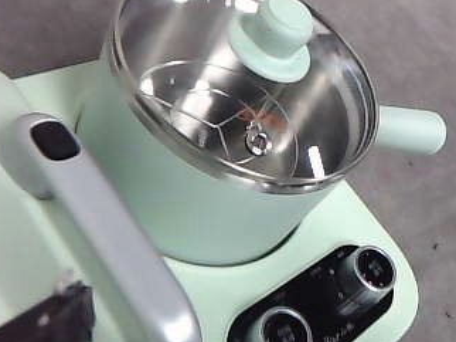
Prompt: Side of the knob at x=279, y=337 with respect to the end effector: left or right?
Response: The answer is left.

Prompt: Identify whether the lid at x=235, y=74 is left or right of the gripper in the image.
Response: The lid at x=235, y=74? left.

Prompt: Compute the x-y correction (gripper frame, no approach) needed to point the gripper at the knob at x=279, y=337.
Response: Shift 1.8 centimeters to the left and 14.6 centimeters down.

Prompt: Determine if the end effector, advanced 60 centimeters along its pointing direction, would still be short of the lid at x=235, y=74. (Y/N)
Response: N.

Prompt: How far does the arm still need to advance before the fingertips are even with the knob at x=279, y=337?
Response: Estimated 18.2 centimeters.

